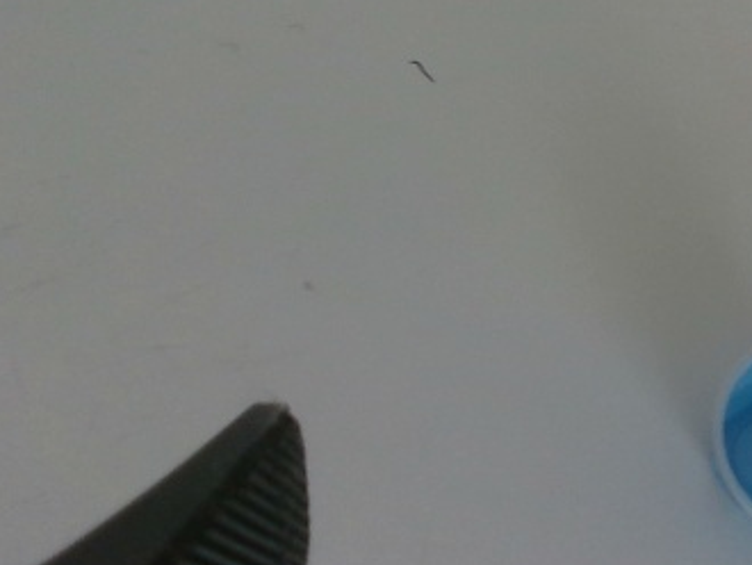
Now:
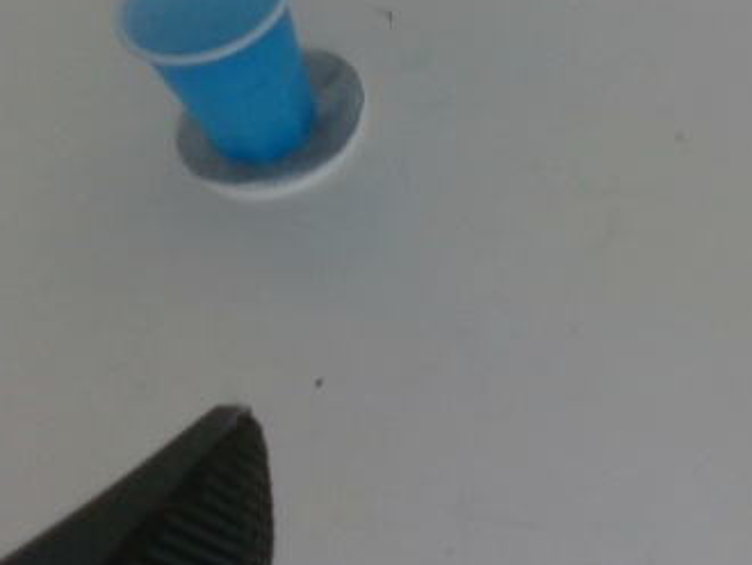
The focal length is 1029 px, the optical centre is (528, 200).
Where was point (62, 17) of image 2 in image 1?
out of view
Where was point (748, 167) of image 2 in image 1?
[375, 319]
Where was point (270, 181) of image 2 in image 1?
out of view
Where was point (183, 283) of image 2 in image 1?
out of view
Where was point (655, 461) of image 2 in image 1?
out of view
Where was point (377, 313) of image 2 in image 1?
[15, 564]
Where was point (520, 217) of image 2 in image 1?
[150, 419]
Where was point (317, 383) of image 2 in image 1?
out of view
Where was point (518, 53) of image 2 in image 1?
[121, 204]
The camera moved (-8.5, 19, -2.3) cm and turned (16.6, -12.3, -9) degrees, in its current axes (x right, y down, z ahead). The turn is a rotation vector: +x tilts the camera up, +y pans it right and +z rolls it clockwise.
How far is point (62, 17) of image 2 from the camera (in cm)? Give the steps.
Match in image 1: out of view, so can't triangulate
Depth ≈ 53.0 cm
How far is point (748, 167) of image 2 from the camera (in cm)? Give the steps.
Match in image 1: (375, 319)
Lens distortion: small
Corrected for the turn = (375, 319) rotated by (-16.6, 12.3, 9) degrees = (552, 627)
Parallax in y = 627 - 167 = 460 px
Pixels from centre = 627 - 200 = 427 px
Depth = (focal length × move down - pixels from centre × move ahead) / parallax = (1029 × 19 - 427 × (-2.3)) / 460 = (19551 - (-982.1)) / 460 = 20533.1 / 460 = 44.6 cm
